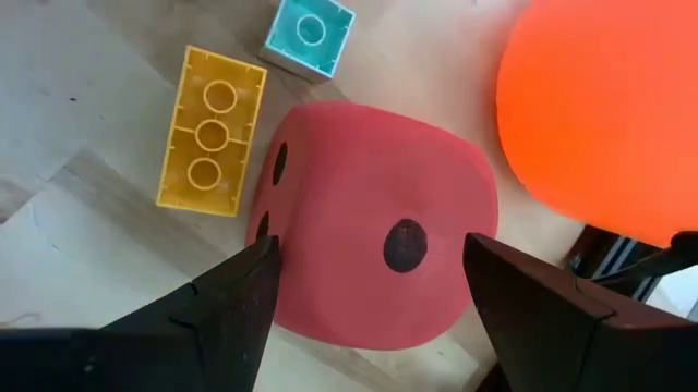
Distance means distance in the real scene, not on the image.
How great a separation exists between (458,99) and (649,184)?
10.7cm

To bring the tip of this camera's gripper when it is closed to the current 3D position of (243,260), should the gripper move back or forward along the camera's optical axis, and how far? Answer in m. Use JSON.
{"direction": "back", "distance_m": 0.023}

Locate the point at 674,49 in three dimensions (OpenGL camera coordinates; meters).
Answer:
(0.108, 0.048, -0.117)

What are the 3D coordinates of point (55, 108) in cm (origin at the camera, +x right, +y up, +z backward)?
(-11.8, 3.5, -14.1)

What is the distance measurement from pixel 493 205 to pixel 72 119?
171 millimetres

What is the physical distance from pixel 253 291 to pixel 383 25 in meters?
0.16

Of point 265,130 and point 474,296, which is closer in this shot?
point 474,296

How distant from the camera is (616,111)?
13.6 cm

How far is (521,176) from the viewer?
0.21 metres

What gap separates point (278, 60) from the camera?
0.16 metres

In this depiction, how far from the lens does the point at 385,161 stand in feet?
0.37

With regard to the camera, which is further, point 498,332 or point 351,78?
point 351,78

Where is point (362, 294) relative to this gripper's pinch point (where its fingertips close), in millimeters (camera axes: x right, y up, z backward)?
(-6, -13, -4)

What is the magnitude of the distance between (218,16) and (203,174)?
2.88 inches

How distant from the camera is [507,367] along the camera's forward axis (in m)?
0.09

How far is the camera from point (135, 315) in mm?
63

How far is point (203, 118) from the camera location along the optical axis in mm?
142

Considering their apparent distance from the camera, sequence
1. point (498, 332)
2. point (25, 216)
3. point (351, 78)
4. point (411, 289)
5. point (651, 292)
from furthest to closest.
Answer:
1. point (651, 292)
2. point (351, 78)
3. point (25, 216)
4. point (411, 289)
5. point (498, 332)

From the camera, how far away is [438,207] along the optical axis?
0.12 metres

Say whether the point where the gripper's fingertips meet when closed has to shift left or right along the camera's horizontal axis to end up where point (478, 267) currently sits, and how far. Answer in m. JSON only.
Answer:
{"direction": "right", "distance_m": 0.026}

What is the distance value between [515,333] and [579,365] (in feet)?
0.06

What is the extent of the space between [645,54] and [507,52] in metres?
0.08

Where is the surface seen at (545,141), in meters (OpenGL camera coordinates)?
(0.097, 0.027, -0.175)

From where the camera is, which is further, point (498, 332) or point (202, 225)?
point (202, 225)

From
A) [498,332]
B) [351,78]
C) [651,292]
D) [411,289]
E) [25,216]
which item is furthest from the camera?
[651,292]

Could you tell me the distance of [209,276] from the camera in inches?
3.06

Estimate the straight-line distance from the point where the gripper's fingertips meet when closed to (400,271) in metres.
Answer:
0.01
